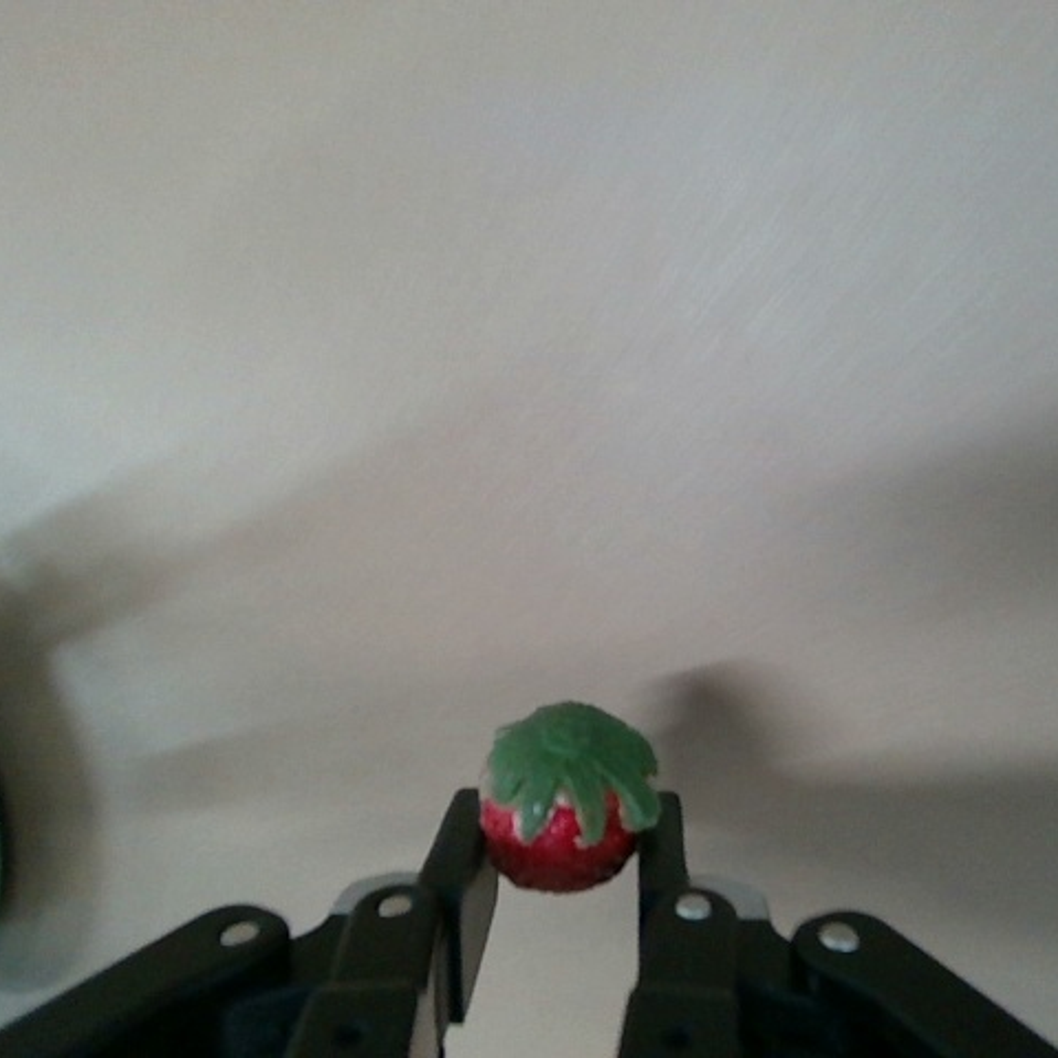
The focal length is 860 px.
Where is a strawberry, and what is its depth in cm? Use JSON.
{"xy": [565, 792], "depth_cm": 13.8}
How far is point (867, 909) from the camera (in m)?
0.18
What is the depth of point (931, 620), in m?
0.16
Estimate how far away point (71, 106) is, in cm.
23.5
